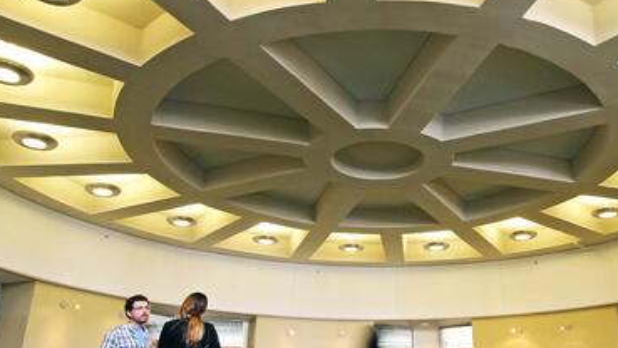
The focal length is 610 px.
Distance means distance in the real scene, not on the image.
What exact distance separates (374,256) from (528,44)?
812 centimetres

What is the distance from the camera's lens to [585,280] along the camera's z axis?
1135 centimetres

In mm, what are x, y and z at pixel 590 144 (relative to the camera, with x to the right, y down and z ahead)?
(3839, -399, 8047)

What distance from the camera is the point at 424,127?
7.45m

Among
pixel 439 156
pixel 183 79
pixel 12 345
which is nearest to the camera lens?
pixel 183 79

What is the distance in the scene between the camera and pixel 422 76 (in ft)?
20.8

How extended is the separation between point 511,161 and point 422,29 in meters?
3.73

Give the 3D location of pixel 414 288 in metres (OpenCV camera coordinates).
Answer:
(2.34, 2.51, 13.14)

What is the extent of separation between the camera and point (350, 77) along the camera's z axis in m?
7.12

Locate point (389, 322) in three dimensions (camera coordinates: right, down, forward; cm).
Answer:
(179, 325, 1319)

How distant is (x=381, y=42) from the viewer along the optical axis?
644cm

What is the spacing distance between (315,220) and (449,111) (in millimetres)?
4013

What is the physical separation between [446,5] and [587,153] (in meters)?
4.20

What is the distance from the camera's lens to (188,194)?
9863 mm

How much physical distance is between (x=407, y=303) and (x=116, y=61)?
8868 mm

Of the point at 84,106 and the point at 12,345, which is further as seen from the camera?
the point at 12,345

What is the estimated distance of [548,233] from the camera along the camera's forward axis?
38.3ft

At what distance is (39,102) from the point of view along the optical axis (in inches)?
286

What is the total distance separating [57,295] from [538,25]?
873 centimetres

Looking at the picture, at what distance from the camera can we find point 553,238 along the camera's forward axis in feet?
38.2

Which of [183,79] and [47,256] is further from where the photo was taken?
[47,256]

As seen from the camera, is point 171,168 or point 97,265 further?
point 97,265

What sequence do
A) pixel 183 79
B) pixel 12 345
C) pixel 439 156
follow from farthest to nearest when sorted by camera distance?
1. pixel 12 345
2. pixel 439 156
3. pixel 183 79
